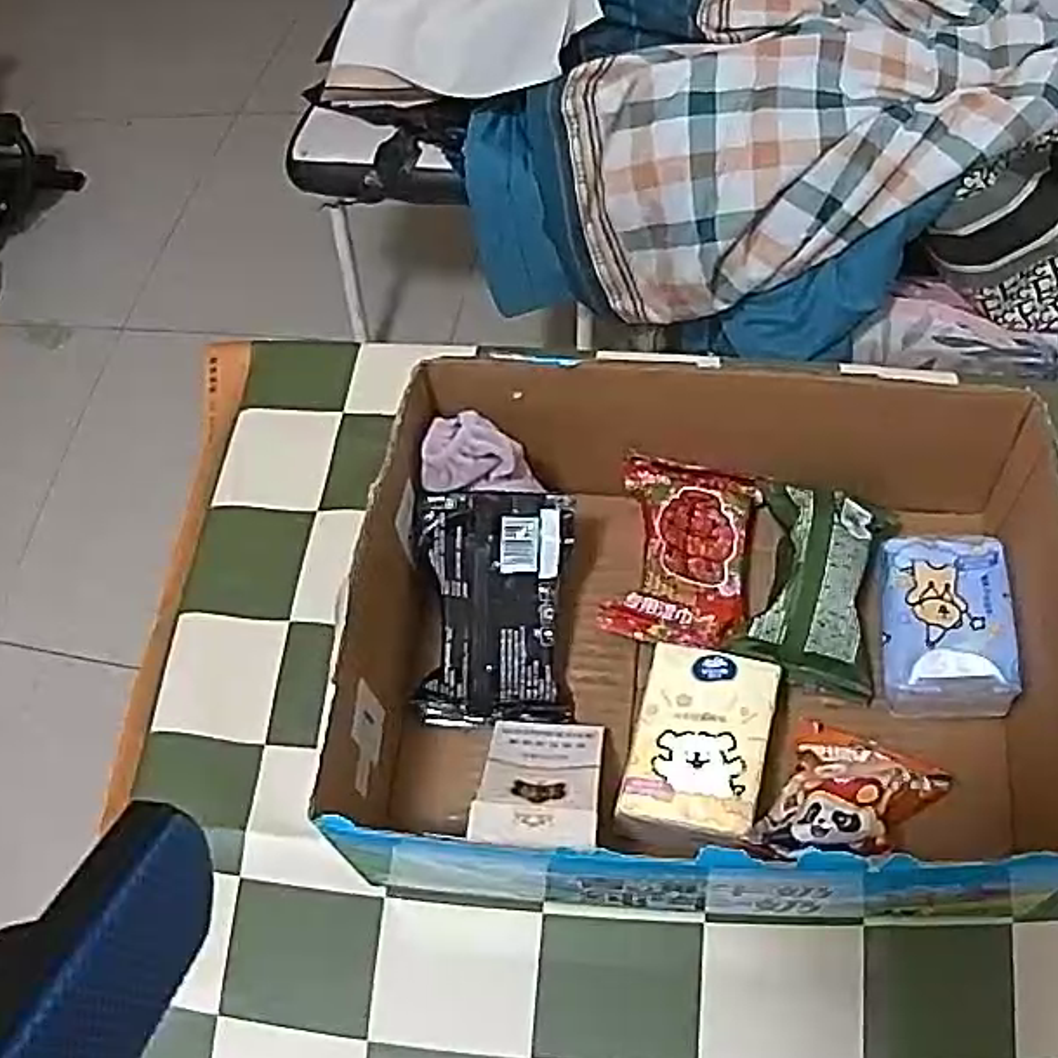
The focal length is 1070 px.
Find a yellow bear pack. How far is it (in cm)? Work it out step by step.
Pixel: (702, 754)
Edges: (632, 728), (765, 756)
Size in the image = √((765 - 632)² + (756 - 728)²) = 136 px
Real size ≈ 6.3 cm
Distance = focal length × real size / size in the image = 1070 × 6.3 / 136 = 49.6 cm
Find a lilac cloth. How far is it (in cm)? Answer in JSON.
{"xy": [471, 456], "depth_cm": 52.7}
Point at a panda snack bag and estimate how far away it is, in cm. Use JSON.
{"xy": [850, 794], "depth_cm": 45.7}
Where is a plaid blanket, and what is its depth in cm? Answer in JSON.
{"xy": [772, 99], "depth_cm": 106.6}
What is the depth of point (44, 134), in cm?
191.9
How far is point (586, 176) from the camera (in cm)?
112.9
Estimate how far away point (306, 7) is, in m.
2.142
